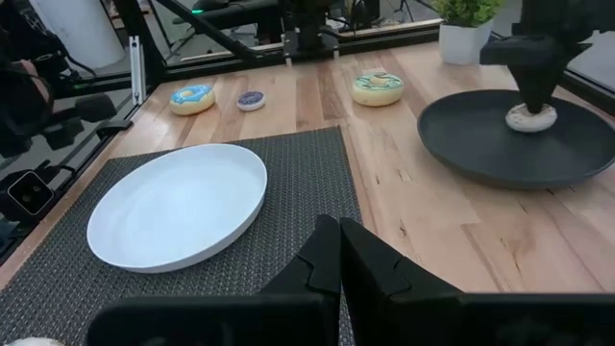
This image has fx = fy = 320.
- lateral delta fingertips to the black plate @ (577, 144)
[cm]
= 28.1 to the right
